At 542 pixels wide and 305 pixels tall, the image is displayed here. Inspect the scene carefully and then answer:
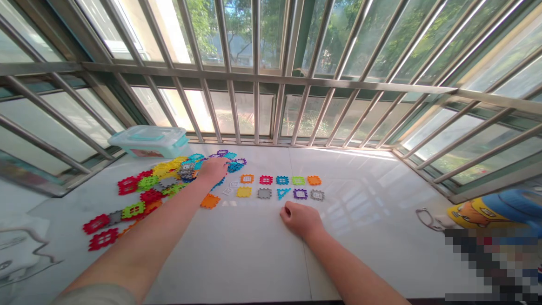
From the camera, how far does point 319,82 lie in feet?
1.724

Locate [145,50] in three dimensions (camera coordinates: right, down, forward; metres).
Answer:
(-1.268, -1.363, 1.468)

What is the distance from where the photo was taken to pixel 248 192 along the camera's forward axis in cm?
54.4

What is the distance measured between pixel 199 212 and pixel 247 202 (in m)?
0.153

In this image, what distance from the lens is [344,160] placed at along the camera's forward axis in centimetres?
91.5

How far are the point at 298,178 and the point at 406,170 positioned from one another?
648 millimetres

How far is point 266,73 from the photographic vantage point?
21.35 inches

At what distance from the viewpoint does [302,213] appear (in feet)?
1.388

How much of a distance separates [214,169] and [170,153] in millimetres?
314

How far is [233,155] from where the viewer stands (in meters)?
0.731

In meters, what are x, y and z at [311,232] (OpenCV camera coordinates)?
(0.110, 0.286, 0.391)

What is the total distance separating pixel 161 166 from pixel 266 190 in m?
0.468

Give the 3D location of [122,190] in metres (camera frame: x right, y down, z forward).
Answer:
(-0.526, 0.178, 0.536)

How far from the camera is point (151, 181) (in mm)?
560

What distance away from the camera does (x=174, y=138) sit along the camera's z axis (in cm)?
64.8

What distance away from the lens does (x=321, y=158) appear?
91.1 cm
